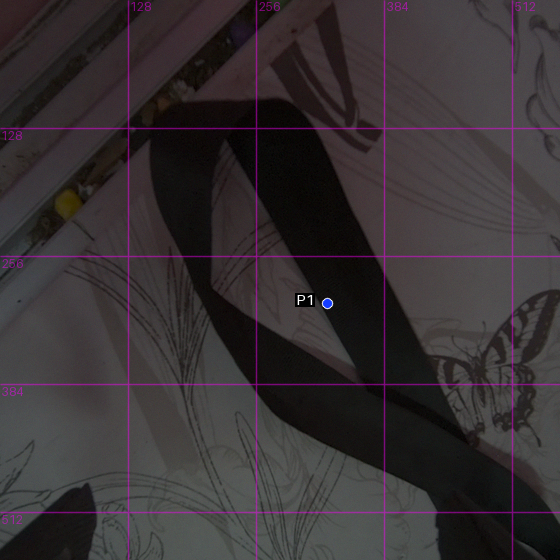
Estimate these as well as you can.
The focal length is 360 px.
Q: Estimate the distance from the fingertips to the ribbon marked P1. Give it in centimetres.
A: My estimate: 6.5 cm.
